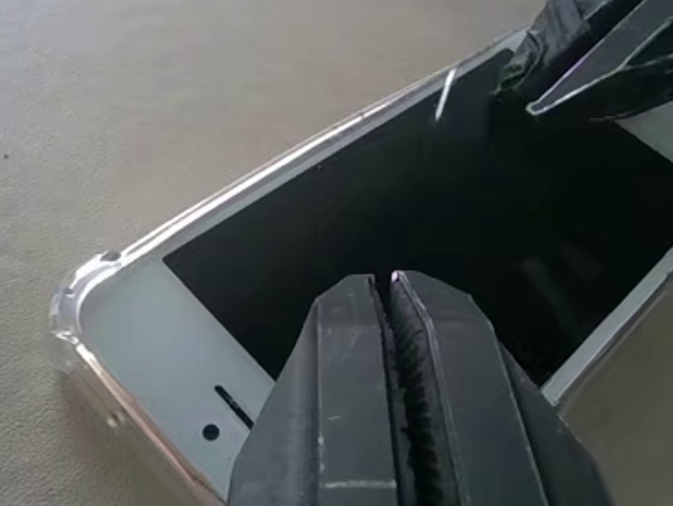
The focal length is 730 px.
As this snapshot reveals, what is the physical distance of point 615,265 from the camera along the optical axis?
0.433 feet

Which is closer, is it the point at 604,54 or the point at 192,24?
the point at 604,54

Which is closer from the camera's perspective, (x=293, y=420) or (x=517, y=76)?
(x=293, y=420)

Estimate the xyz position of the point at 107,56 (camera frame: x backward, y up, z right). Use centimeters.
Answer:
(-15.1, 4.1, -4.8)

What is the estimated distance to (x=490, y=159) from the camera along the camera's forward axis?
0.452 feet

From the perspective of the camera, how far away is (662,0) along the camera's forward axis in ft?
0.403

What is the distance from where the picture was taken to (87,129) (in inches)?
5.40

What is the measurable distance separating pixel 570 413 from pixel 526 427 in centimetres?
6.1

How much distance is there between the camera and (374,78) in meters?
0.163

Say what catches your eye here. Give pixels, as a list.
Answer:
- clear plastic case (76,302)
- phone (466,227)

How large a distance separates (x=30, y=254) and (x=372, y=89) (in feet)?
0.264

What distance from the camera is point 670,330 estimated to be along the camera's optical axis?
13.8 cm

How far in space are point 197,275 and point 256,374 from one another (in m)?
0.021

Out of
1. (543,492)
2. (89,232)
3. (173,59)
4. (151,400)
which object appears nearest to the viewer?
(543,492)

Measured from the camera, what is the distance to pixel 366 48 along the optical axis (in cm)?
17.0

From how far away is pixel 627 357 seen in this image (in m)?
0.131

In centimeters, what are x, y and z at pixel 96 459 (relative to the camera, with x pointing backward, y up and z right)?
(-10.1, -2.9, -3.4)
